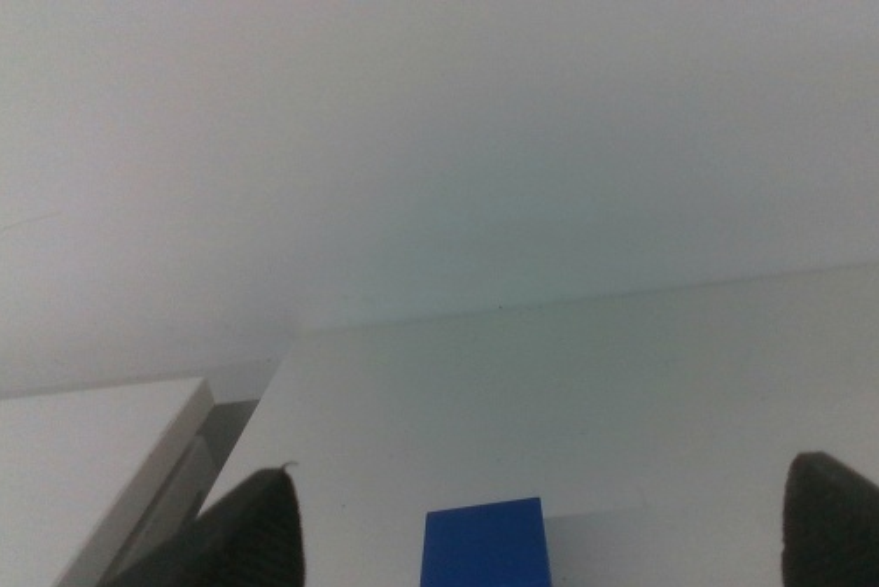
(1) how far is the small blue cube off the gripper centerline, left or right?
Solution: Left by 17 millimeters
(2) In the eye-in-hand camera, how far vertically is the small blue cube from the gripper's approach line?
Solution: Down by 136 millimeters
(3) how much further forward from the gripper tips to the small blue cube
Solution: 147 millimeters
